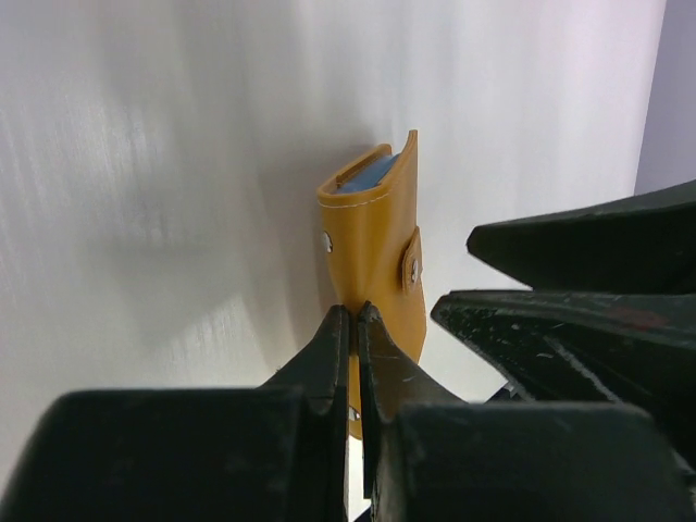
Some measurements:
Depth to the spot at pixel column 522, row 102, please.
Approximately 28.2 centimeters
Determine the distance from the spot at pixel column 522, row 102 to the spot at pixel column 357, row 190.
Approximately 20.8 centimeters
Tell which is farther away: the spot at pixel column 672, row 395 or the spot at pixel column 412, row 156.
The spot at pixel column 412, row 156
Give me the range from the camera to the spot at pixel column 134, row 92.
Approximately 11.9 centimeters
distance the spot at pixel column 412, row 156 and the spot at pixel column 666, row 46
Approximately 54.1 centimeters
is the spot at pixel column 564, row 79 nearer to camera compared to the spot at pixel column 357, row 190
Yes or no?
No
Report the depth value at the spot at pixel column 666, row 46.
Approximately 50.4 centimeters
